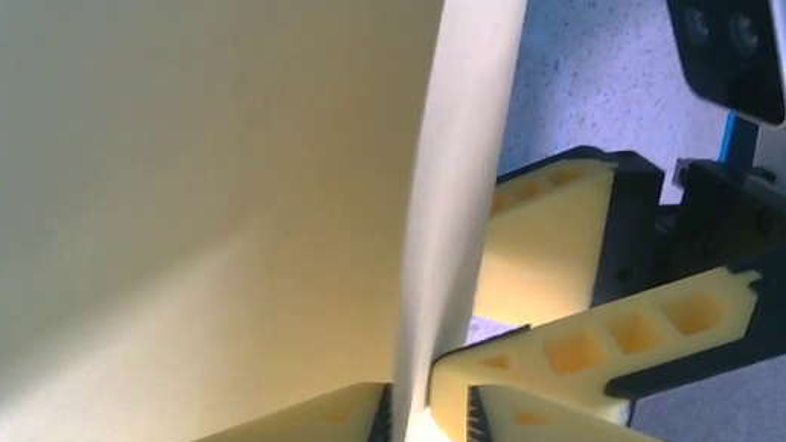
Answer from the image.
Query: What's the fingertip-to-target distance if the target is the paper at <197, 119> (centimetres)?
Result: 6.3 centimetres.
